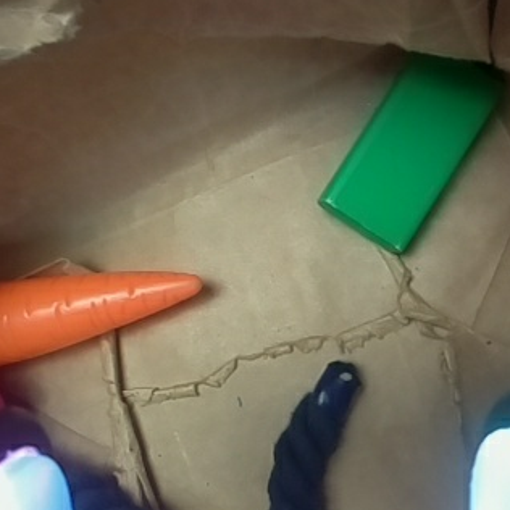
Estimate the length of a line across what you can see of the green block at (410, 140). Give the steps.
Real size: about 3.0 cm
Opposite edges: (372, 116), (457, 169)
Apparent size = sqrt((457 - 372)^2 + (169 - 116)^2) = 100 px
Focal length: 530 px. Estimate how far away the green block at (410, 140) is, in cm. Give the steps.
Distance = focal length * real size / apparent size = 530 * 3.0 / 100 = 15.9 cm
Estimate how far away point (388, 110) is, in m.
0.163
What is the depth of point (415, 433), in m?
0.168
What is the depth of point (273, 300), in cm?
18.1
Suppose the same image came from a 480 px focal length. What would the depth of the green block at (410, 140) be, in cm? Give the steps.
Distance = focal length * real size / apparent size = 480 * 3.0 / 100 = 14.4 cm
